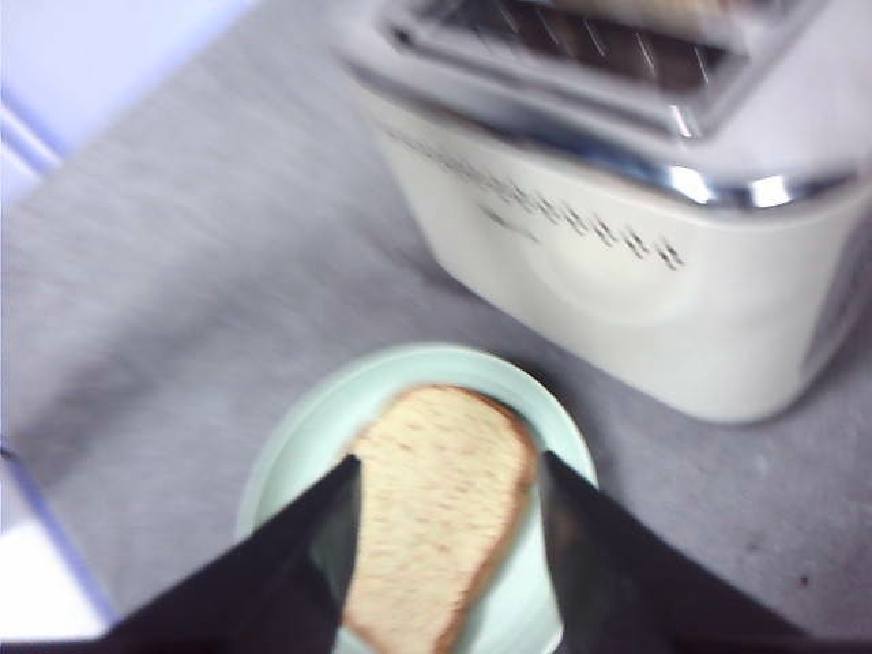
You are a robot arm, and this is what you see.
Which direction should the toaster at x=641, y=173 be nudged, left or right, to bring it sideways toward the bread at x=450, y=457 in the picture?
left
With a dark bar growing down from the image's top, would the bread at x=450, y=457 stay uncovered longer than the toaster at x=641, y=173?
yes
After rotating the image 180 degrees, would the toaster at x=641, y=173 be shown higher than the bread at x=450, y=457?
no
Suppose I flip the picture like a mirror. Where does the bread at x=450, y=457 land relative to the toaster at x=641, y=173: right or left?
right
